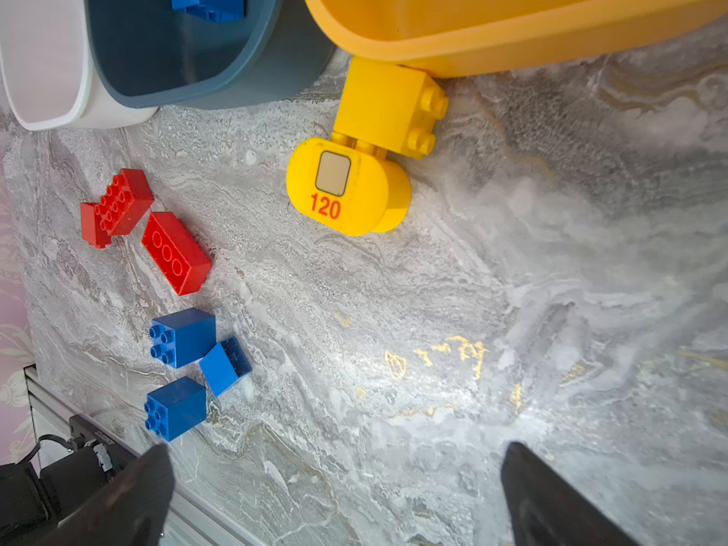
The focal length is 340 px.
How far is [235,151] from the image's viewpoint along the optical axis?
241 millimetres

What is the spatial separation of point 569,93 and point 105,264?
0.443 metres

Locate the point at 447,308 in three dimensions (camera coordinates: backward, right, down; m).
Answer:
(-0.186, 0.044, 0.018)

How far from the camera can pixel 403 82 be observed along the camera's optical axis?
14.8 cm

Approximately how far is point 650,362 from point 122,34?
33.8 centimetres

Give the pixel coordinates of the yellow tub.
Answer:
(499, 36)

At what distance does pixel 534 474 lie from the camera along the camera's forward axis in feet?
0.270

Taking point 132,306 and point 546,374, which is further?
point 132,306

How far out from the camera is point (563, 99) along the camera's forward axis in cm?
15.0

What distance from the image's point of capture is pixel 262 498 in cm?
28.5

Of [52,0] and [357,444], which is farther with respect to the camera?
[52,0]

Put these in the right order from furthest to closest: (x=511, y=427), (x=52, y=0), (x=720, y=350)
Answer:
1. (x=52, y=0)
2. (x=511, y=427)
3. (x=720, y=350)

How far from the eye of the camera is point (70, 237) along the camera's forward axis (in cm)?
39.3

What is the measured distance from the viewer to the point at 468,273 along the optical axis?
0.179 meters

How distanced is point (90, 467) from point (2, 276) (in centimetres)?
38.6

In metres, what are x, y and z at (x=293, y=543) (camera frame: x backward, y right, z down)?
(-0.275, -0.059, 0.209)

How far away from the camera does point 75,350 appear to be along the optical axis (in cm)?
43.7

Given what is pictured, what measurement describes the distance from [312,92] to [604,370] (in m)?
0.205
